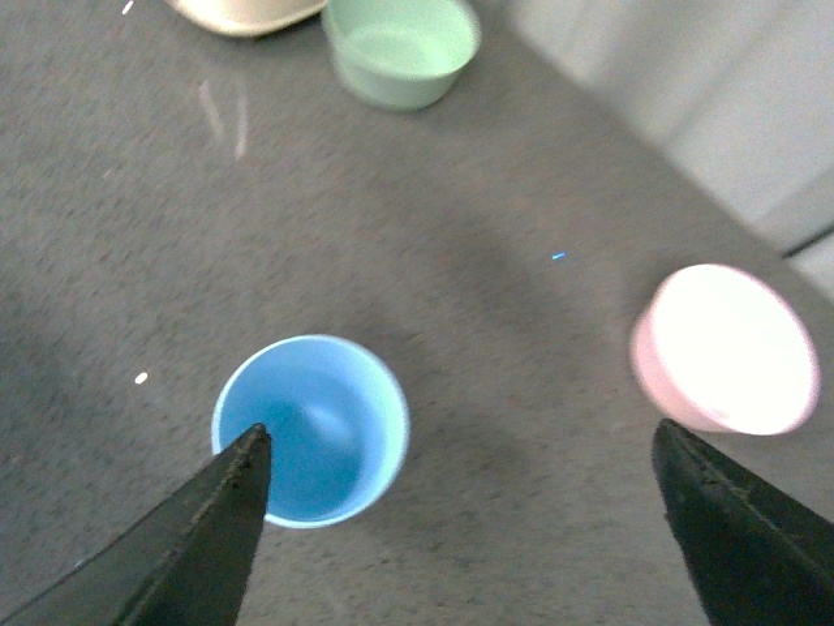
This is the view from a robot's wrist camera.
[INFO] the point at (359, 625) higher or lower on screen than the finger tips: Lower
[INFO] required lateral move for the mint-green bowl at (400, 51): Left
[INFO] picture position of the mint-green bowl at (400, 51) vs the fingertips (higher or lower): Higher
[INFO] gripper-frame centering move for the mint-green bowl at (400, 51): Left by 24 millimeters, up by 46 millimeters
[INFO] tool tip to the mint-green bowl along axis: 433 millimeters
